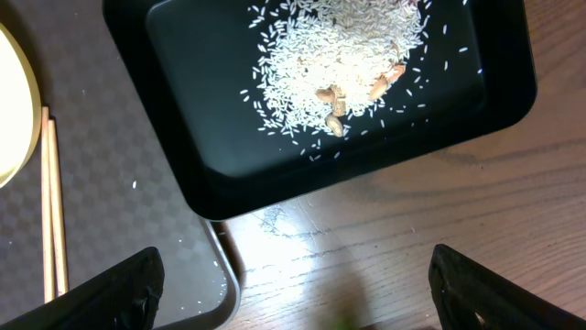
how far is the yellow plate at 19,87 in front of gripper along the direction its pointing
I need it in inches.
6.8 inches

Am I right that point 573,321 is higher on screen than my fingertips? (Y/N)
N

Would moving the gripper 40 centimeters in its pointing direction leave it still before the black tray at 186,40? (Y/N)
N

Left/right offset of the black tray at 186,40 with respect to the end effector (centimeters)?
8.6 centimeters left

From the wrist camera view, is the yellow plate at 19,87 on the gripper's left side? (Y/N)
Y

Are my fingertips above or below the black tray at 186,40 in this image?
below

